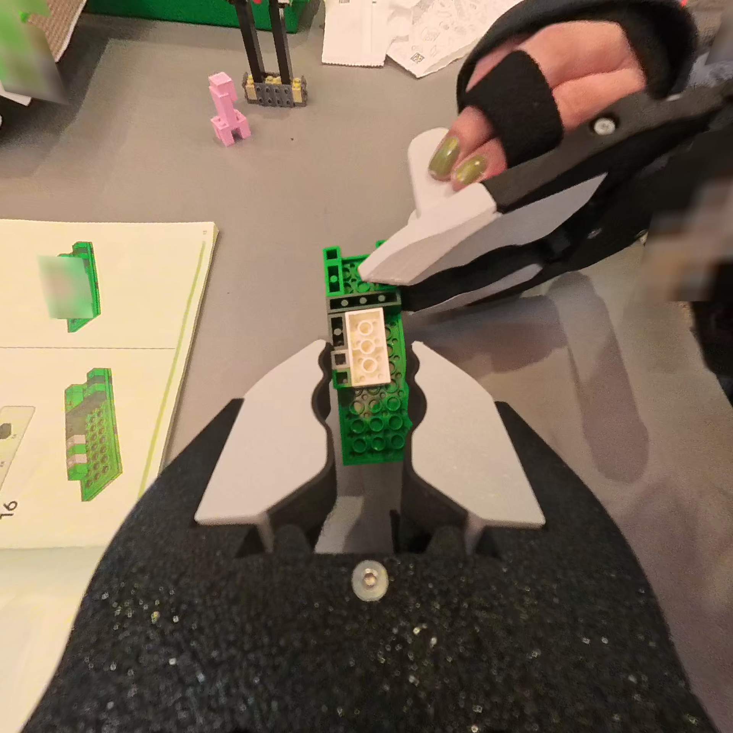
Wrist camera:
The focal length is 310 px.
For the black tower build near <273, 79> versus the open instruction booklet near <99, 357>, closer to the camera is the open instruction booklet.
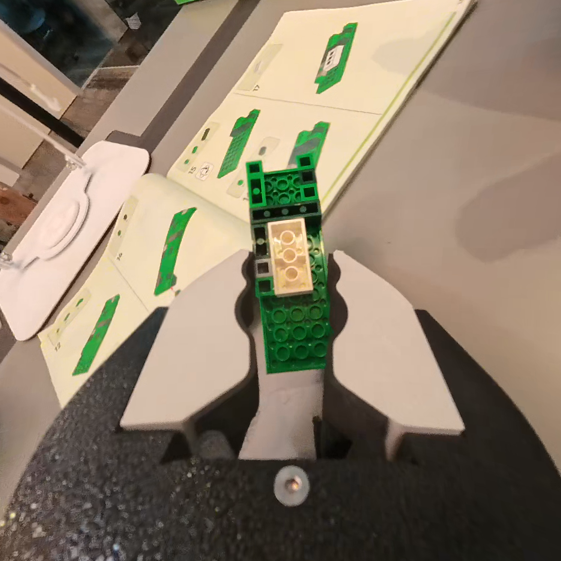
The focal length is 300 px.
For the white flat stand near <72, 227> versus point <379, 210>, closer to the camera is point <379, 210>.
